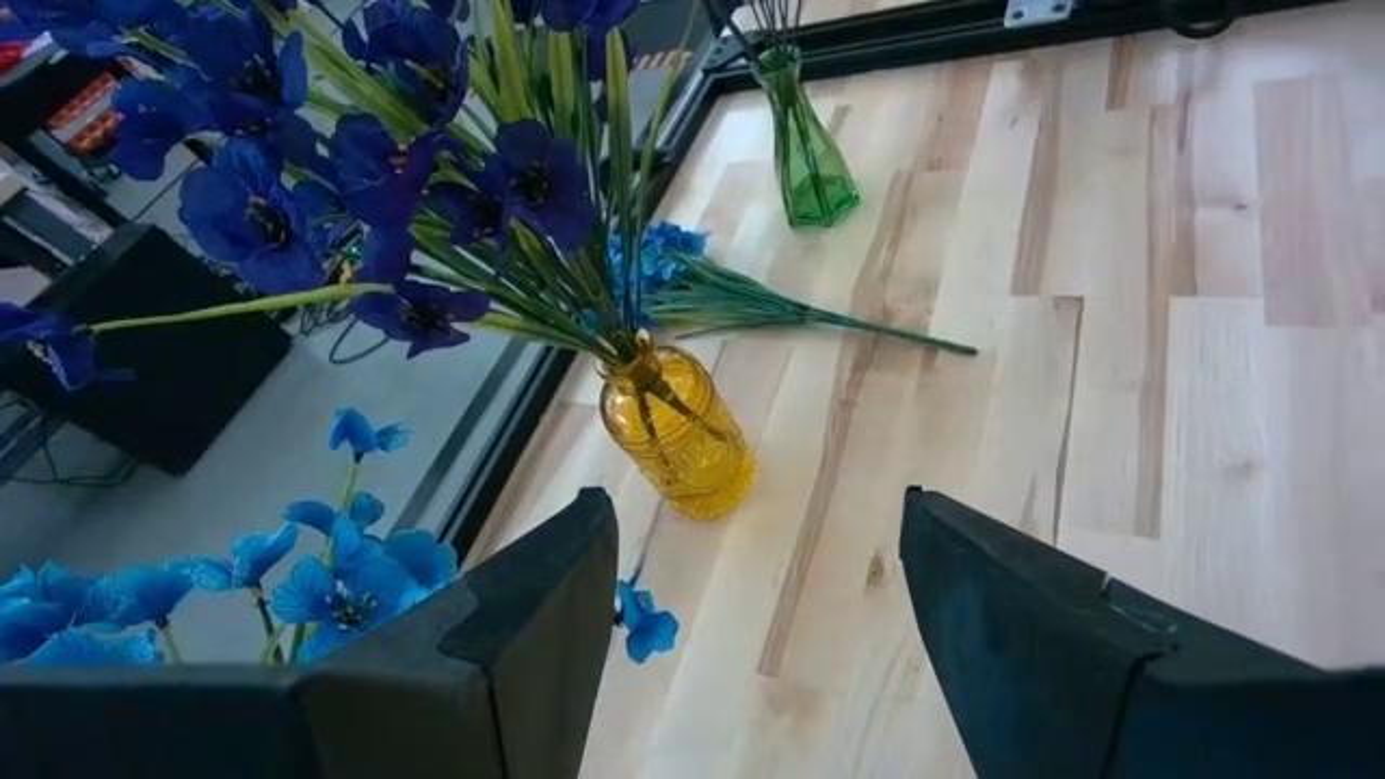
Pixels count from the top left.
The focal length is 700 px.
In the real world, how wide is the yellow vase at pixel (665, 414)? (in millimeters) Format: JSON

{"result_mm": 58}

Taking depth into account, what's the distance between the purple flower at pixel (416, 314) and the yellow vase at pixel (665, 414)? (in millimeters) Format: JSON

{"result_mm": 199}

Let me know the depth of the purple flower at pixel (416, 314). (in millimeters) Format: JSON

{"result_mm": 188}

